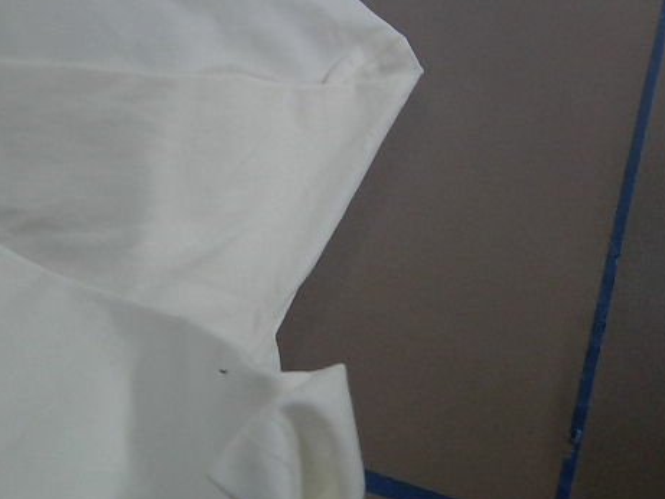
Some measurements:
Q: What's the camera-distance offset of the point at (371, 168) beyond the point at (15, 120) in cm? Round it.
A: The gap is 8 cm.
Q: How far apart are the point at (15, 120) and the point at (371, 168) in real space, point to point in cm? Round it.
A: The distance is about 18 cm.
Q: Is the point at (509, 94) farther from the camera than the point at (270, 403)?
A: yes
Q: Give me the depth of the point at (368, 67). (in cm) Round it.
A: The point at (368, 67) sits about 36 cm away.
